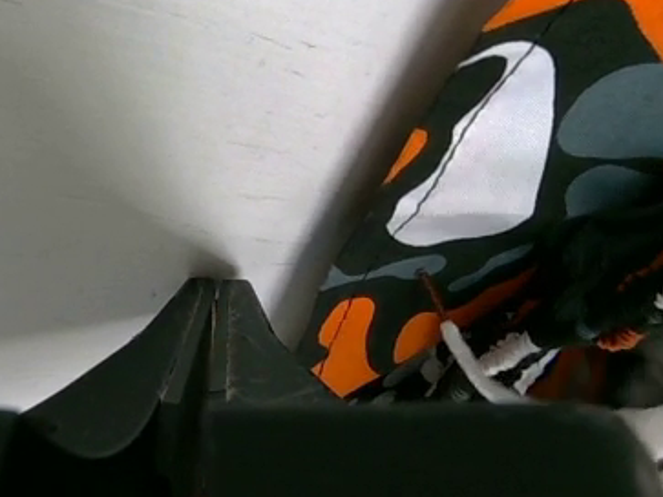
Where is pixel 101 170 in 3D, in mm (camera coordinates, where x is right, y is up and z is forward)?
(-36, 12, 108)

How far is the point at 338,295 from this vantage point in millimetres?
147

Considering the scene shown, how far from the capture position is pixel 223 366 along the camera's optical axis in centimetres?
9.5

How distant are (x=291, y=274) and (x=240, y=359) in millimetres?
58

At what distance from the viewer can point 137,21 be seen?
8.9 cm

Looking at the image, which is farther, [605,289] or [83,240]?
[605,289]

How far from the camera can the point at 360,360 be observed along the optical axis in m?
0.166

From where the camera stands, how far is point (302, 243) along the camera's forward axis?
14.7 cm

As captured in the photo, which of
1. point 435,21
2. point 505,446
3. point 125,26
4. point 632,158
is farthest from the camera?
point 632,158

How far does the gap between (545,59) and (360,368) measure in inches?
3.31

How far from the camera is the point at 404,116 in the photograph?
0.414 ft

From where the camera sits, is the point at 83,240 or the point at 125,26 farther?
the point at 83,240

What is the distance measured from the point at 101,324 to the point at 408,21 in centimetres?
8.4

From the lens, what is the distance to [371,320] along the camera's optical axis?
0.509 feet

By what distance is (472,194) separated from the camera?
129 mm

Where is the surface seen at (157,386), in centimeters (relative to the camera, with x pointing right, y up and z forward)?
(-2.1, -1.7, 8.7)

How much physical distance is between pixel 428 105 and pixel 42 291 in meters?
0.077

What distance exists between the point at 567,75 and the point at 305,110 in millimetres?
40

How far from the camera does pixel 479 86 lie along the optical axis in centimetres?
11.1

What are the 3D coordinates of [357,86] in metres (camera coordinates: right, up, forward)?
(0.004, 0.026, 0.116)

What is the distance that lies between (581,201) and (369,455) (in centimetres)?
11.5

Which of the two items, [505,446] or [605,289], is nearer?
[505,446]

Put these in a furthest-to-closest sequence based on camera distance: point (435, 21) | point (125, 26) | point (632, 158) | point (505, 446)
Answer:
point (632, 158) > point (435, 21) > point (125, 26) > point (505, 446)
